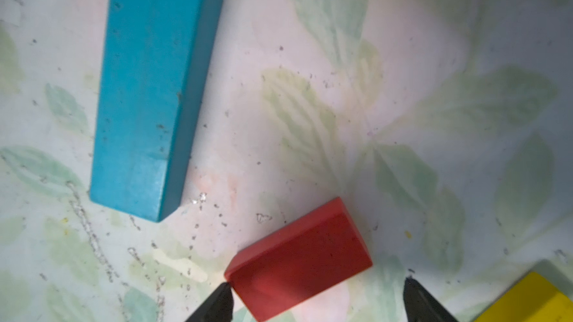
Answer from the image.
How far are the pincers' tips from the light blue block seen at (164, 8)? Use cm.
11.3 cm
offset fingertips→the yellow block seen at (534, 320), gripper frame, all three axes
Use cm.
10.6 cm to the right, 2.1 cm down and 0.1 cm back
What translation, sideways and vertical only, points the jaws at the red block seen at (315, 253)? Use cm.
0.1 cm to the right and 1.5 cm up
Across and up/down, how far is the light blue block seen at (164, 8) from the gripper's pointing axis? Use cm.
5.0 cm to the left and 9.8 cm up
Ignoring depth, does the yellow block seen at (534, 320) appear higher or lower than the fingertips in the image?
lower
